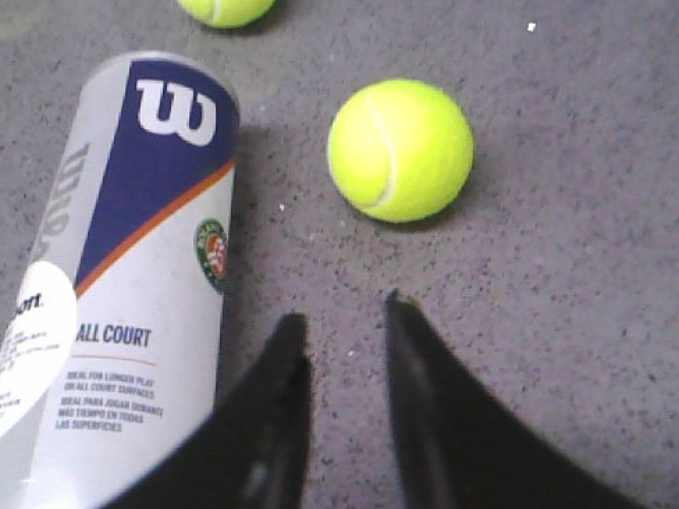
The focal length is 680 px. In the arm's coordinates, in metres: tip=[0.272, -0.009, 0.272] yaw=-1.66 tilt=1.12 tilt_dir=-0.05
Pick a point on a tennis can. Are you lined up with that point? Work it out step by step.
Tennis can: at (117, 284)
Where the gripper would land if lowered vertically: below the image
Gap right in the image ≈ -0.080 m
Gap up in the image ≈ 0.069 m
Image right, in the arm's axes = (cos(yaw), sin(yaw)) = (cos(-1.66), sin(-1.66)) = (-0.089, -0.996)
Image up, in the arm's axes = (-sin(yaw), cos(yaw)) = (0.996, -0.089)
Move = gap right × image right + gap up × image up = -0.080 × (-0.089, -0.996) + 0.069 × (0.996, -0.089) = (0.076, 0.074) m
Target = tip + move = (0.272, -0.009) + (0.076, 0.074) = (0.348, 0.065) m
Distance to move = √(0.076² + 0.074²) = 0.106 m
Lined up (within 0.02 m)? 0.106 ≥ 0.02, so no
